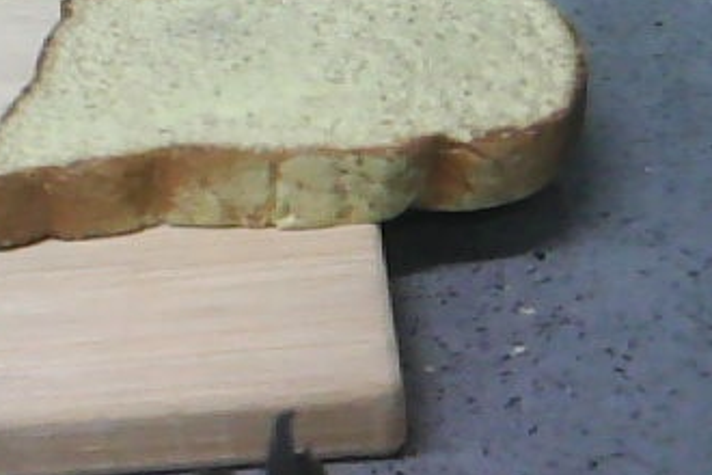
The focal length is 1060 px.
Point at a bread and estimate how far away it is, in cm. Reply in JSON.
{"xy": [318, 98], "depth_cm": 25.3}
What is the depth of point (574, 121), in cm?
24.2
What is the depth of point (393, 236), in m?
0.262
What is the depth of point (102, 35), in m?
0.302
